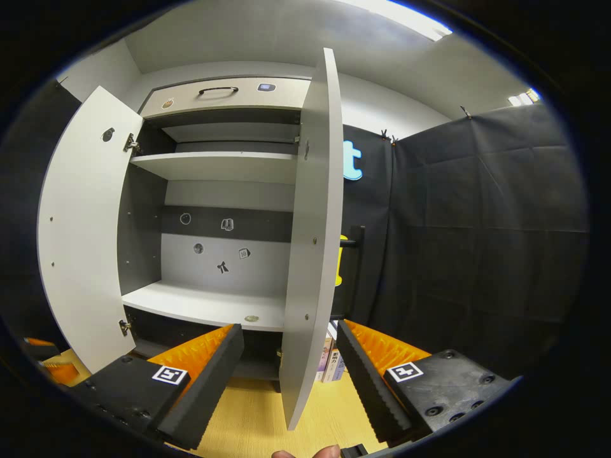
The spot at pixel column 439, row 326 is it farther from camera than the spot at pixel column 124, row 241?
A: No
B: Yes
B
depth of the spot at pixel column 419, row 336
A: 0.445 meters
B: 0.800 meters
B
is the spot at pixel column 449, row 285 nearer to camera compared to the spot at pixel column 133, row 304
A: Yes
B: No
B
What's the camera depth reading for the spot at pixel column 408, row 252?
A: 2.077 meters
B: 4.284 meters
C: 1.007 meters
C
